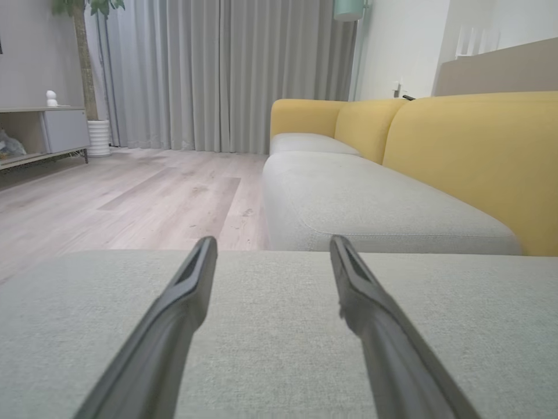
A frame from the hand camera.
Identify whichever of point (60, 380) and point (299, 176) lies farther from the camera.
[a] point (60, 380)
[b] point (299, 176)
[b] point (299, 176)
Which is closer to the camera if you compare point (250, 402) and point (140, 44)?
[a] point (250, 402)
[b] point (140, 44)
[a] point (250, 402)
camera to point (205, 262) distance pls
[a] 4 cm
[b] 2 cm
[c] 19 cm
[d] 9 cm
[d] 9 cm
